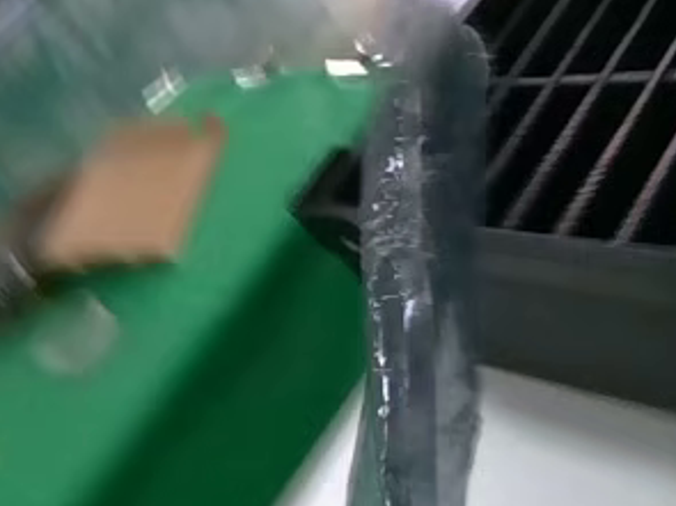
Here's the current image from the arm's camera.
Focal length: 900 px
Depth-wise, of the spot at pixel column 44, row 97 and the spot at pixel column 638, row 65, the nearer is the spot at pixel column 638, row 65.
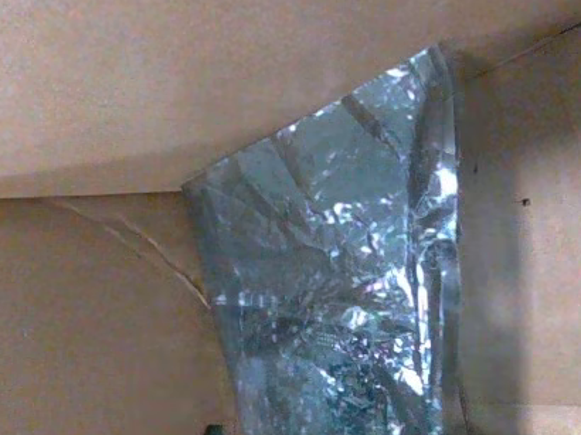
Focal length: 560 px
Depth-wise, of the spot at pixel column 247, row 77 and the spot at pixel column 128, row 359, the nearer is the spot at pixel column 247, row 77.
